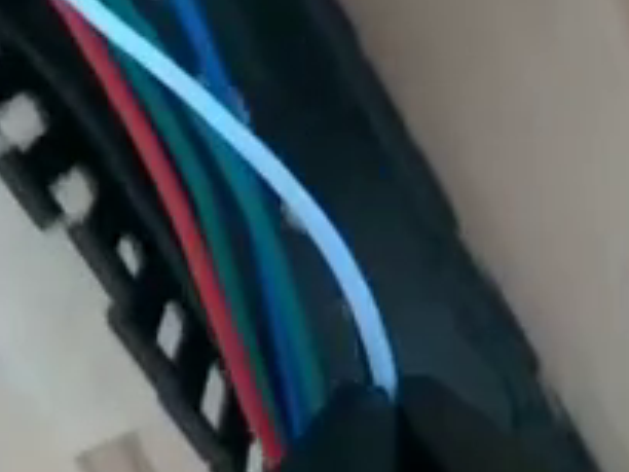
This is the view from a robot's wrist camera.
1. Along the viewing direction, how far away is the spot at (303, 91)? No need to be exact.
Approx. 0.18 metres.
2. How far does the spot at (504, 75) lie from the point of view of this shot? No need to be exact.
Approx. 0.18 metres.
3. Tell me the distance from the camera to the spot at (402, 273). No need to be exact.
Approx. 0.19 metres.
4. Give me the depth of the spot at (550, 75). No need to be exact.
Approx. 0.18 metres.
